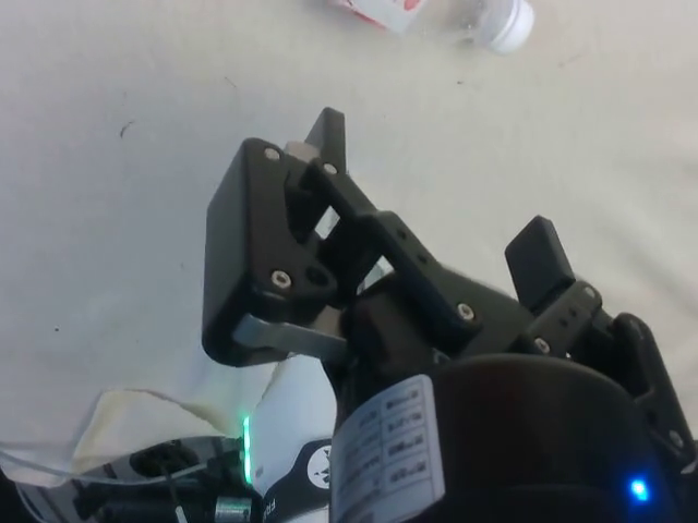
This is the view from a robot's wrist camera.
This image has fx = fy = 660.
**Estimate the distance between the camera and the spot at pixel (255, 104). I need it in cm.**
44.6 cm

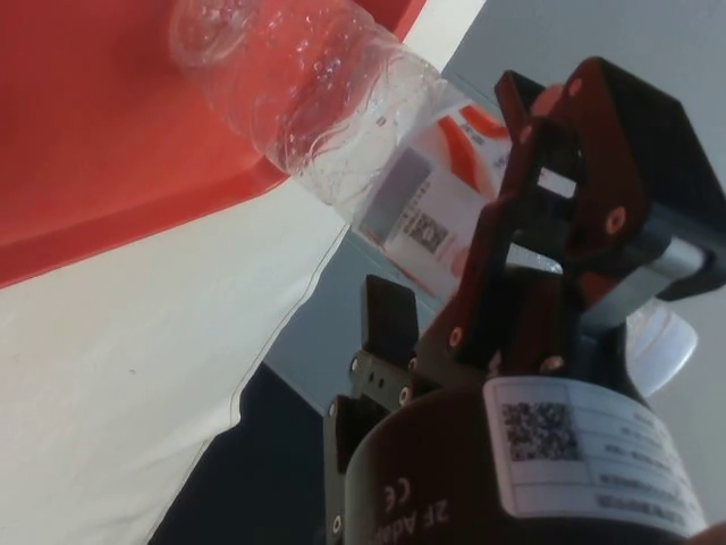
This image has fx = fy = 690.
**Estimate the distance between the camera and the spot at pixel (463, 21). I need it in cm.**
56.5 cm

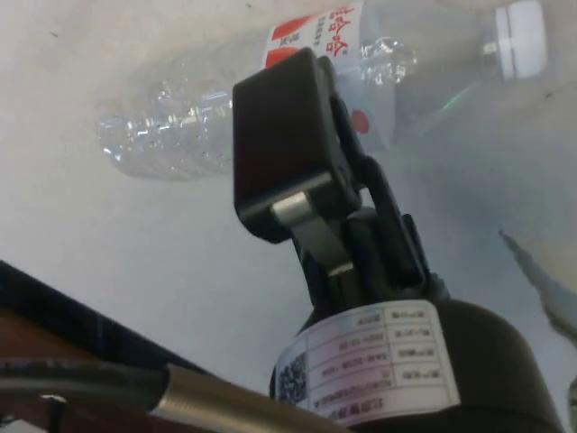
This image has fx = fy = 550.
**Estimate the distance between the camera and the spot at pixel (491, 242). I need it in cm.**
37.4 cm

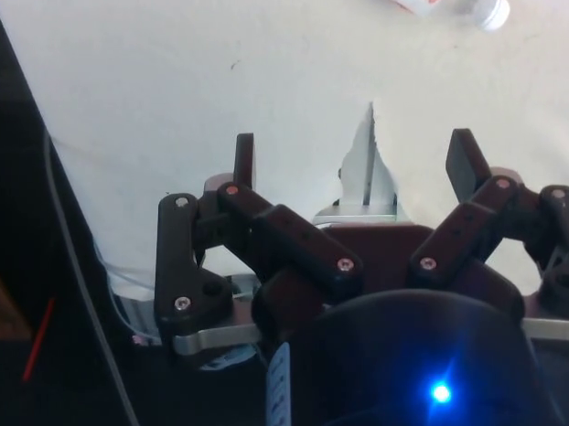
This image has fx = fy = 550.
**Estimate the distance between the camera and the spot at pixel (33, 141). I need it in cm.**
142.0 cm

